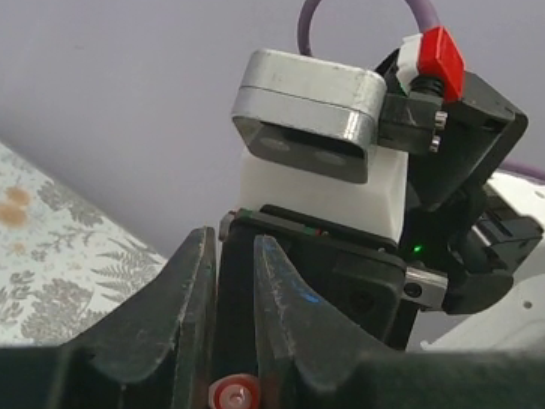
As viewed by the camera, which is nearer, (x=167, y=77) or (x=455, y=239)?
(x=455, y=239)

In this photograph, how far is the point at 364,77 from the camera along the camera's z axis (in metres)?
0.17

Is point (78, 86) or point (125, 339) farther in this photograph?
point (78, 86)

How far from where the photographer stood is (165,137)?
2.518 ft

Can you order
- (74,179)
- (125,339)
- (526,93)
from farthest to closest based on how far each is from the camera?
1. (74,179)
2. (526,93)
3. (125,339)

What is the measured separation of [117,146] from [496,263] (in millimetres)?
578

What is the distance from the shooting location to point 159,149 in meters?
0.78

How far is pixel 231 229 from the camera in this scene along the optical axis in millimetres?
199

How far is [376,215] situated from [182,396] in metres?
0.13

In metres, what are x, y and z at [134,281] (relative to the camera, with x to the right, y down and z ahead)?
(-0.166, 0.092, 0.703)

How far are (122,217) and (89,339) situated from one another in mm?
760

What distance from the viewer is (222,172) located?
2.549 feet

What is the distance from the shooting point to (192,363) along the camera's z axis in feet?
0.27

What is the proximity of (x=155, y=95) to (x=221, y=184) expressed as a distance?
5.69 inches

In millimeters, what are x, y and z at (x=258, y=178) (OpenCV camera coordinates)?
(-5, -9, 199)

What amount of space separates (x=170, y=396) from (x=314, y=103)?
11.7 cm

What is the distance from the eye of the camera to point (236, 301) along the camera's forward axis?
0.20 metres

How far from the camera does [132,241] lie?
2.509 feet

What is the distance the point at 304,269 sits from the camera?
0.19 metres

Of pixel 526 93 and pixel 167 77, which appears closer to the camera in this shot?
pixel 526 93

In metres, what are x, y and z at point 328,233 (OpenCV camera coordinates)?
(0.018, 0.010, 0.201)

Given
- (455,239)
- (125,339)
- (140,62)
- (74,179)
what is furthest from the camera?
(74,179)

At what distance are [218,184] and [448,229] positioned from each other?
0.52m
